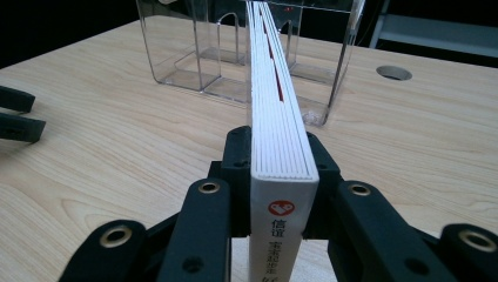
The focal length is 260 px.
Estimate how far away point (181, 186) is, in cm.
22.0
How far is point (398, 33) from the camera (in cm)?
154.9
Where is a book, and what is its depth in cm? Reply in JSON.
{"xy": [281, 126], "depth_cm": 8.3}
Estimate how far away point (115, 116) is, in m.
0.30
